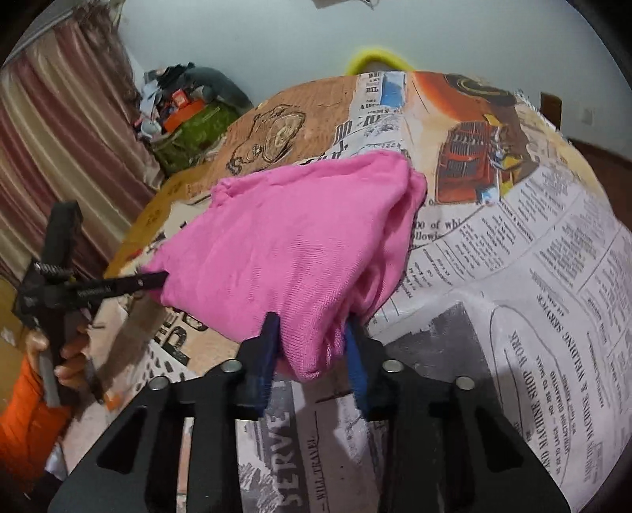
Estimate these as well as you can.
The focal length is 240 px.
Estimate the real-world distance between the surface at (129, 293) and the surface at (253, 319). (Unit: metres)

Close to 0.142 m.

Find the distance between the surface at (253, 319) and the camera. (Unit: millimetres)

130 mm.

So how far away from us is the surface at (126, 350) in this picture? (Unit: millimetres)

214 mm or so.

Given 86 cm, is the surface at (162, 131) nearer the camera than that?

no

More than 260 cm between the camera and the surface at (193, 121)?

no

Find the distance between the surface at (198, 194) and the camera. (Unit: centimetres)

50.7 cm or so.

